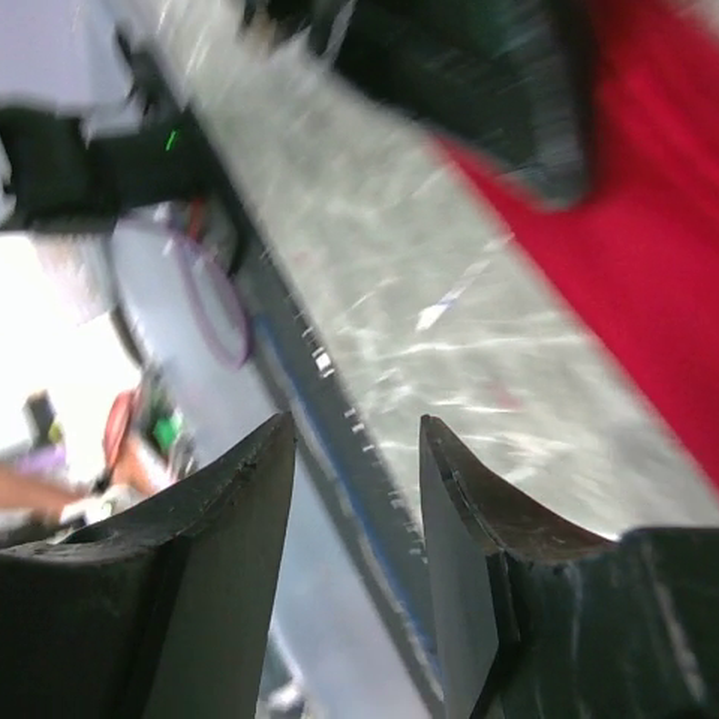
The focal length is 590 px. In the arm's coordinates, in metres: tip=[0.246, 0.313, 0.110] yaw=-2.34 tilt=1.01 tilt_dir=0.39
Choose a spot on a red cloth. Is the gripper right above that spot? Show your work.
Red cloth: pixel (698, 262)
Going straight down, the gripper lands at: (585, 334)
Error right in the picture ~ 0.030 m
Error up in the picture ~ 0.035 m
Picture right, in the arm's axes = (cos(yaw), sin(yaw)) = (cos(-2.34), sin(-2.34)) = (-0.696, -0.718)
Picture up, in the arm's axes = (-sin(yaw), cos(yaw)) = (0.718, -0.696)
Move = error right * picture right + error up * picture up = 0.030 * (-0.696, -0.718) + 0.035 * (0.718, -0.696) = (0.004, -0.046) m
New position = tip + move = (0.246, 0.313) + (0.004, -0.046) = (0.250, 0.267) m
Length of the move = sqrt(0.004**2 + (-0.046)**2) = 0.046 m
Lined up (within 0.02 m)? 0.046 >= 0.02, so no
